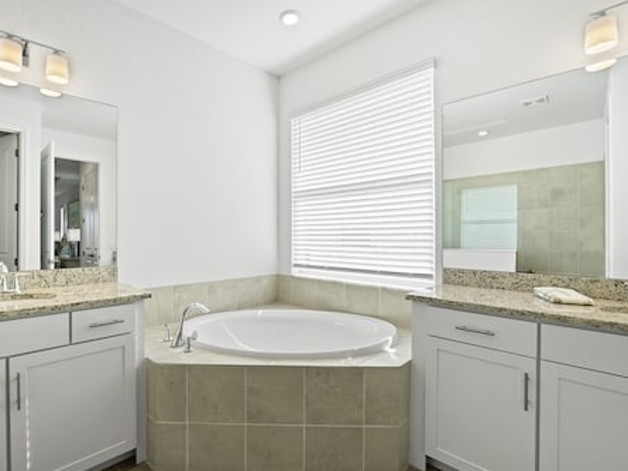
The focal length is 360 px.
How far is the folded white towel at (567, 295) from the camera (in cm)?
159.6
